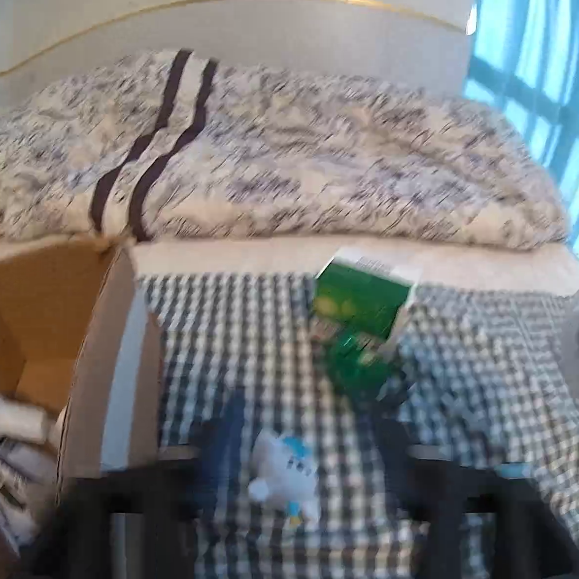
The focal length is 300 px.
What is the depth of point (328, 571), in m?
0.174
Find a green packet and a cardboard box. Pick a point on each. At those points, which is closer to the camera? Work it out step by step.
Green packet: at (365, 297), depth ≈ 26.7 cm
Cardboard box: at (53, 325), depth ≈ 24.1 cm
Depths: 24.1 < 26.7
Answer: cardboard box
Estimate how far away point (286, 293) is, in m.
0.375
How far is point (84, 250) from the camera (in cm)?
19.6
